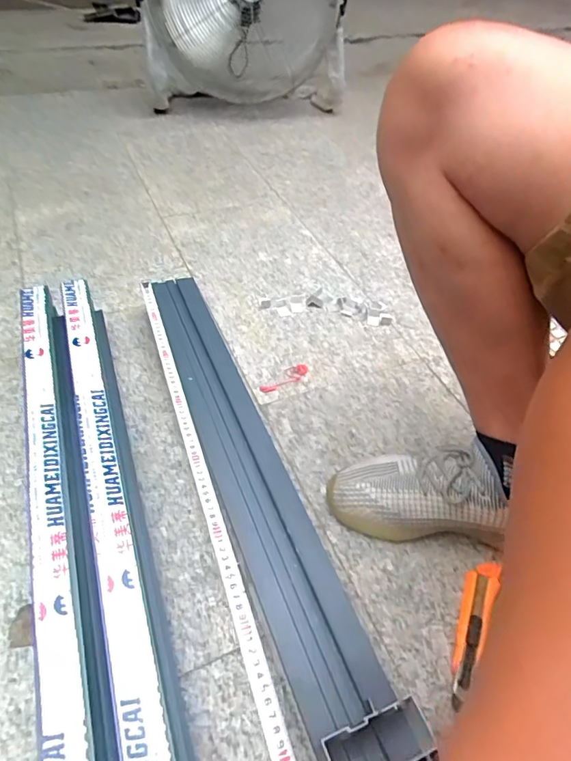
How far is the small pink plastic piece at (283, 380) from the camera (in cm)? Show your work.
Opposite edges: (258, 388), (308, 368)
True size ≈ 8.6 cm
Size in the image = sqrt((308 - 258)^2 + (388 - 368)^2) = 54 px
Focal length ≈ 490 px
Depth = focal length * true size / size in the image = 490 * 8.6 / 54 = 78.0 cm
